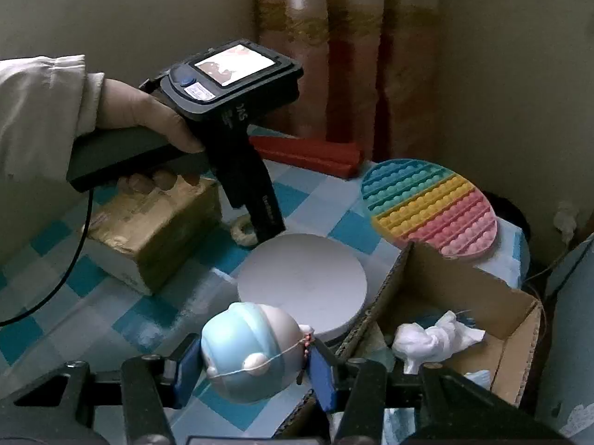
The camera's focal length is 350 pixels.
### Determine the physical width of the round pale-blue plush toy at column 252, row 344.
About 4.3 centimetres

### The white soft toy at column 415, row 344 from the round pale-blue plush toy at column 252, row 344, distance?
About 15.8 centimetres

